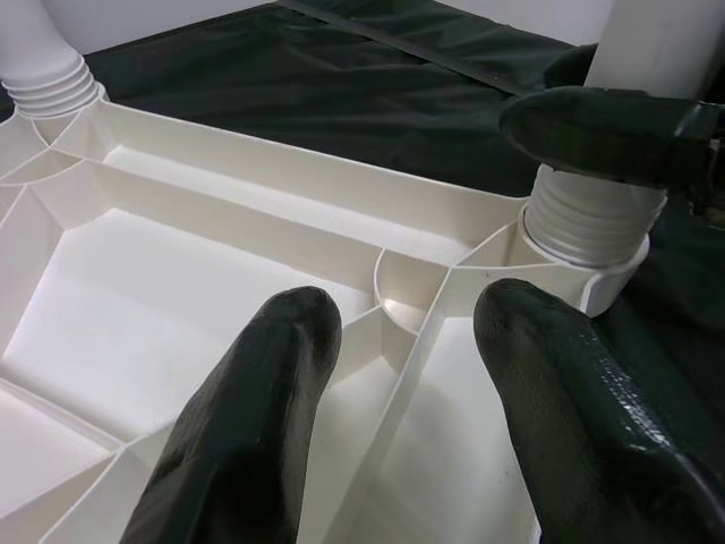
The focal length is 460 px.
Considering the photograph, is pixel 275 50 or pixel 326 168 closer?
pixel 326 168

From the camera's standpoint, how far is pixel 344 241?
0.22 m

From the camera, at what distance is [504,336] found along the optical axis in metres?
0.08

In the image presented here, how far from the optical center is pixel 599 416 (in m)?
0.06

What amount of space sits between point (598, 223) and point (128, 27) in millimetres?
451

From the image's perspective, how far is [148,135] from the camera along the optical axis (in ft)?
0.96

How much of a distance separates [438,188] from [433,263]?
53 millimetres

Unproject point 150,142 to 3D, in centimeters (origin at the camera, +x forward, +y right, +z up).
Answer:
(29.7, -14.1, 8.6)

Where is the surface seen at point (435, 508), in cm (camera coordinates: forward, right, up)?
(15.5, 2.4, -8.0)

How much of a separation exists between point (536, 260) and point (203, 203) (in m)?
0.17

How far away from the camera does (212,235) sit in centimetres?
25.4

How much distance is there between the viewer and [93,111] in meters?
0.30

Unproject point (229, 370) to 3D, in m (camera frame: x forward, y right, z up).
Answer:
(0.066, -0.020, -0.014)

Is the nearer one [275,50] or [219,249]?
[219,249]

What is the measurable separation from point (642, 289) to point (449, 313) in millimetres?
121

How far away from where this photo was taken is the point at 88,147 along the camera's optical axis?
0.30m

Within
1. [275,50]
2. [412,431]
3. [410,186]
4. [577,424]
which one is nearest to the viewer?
[577,424]

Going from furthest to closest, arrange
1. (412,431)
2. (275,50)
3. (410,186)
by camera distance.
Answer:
1. (275,50)
2. (410,186)
3. (412,431)

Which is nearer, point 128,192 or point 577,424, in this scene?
point 577,424

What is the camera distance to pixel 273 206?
0.27m

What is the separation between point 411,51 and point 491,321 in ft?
1.48

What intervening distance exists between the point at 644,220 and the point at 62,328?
0.887 feet

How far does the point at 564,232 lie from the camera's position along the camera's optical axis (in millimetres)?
194
